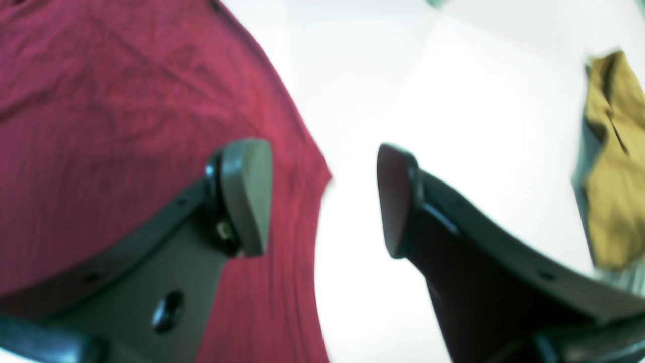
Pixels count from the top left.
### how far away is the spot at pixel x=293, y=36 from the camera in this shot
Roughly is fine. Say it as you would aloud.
ten inches

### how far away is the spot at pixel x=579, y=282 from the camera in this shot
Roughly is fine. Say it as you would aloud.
two inches

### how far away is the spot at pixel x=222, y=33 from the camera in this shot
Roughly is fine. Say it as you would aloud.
nine inches

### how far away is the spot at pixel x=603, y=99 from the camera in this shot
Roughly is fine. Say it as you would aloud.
fourteen inches

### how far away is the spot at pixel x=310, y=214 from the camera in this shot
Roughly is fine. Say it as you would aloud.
nine inches

